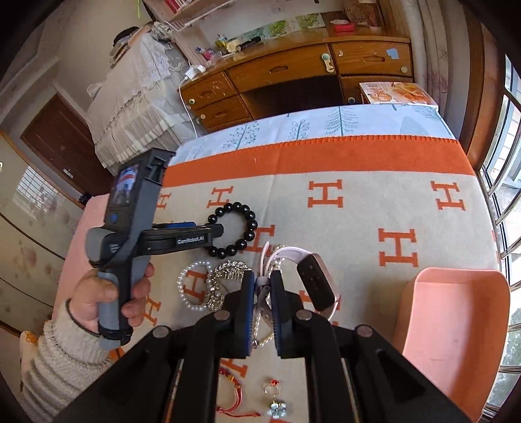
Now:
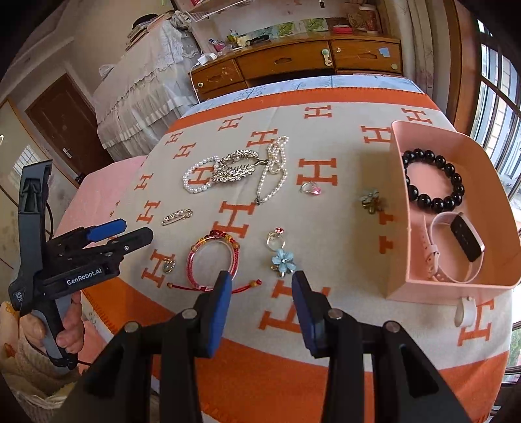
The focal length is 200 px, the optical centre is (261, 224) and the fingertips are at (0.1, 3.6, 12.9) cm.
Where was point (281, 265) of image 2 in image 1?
[274, 414]
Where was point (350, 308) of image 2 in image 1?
out of view
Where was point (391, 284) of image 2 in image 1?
out of view
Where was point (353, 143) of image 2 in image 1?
[365, 267]
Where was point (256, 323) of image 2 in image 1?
out of view
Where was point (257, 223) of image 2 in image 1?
[255, 366]
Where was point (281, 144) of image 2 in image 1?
[278, 263]
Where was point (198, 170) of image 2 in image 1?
[192, 274]
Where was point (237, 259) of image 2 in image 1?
[240, 397]
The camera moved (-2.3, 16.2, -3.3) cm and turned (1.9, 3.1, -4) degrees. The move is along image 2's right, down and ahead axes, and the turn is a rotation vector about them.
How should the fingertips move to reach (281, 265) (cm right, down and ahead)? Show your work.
Same point in image 1: (274, 414)
Lens distortion: too large to triangulate
Depth by eye ~ 15.8 cm
Right of the camera = (x - centre x) * depth / focal length = (281 - 261) * 15.8 / 200 = 1.6 cm
Down from the camera = (y - centre y) * depth / focal length = (265 - 224) * 15.8 / 200 = 3.2 cm
From the fingertips = (right, down, depth) - fingertips = (1.6, 3.2, 15.8) - (0.1, 3.6, 12.9) = (1.5, -0.4, 2.9) cm
Is that point where the fingertips would close? no
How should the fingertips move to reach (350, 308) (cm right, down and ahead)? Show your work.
Same point in image 1: out of view, so can't triangulate
Depth by eye ~ 13.2 cm
Right of the camera ~ 6.9 cm
Down from the camera ~ 6.5 cm
From the fingertips = (right, down, depth) - fingertips = (6.9, 6.5, 13.2) - (0.1, 3.6, 12.9) = (6.8, 2.9, 0.3) cm
Is that point where the fingertips would close? no
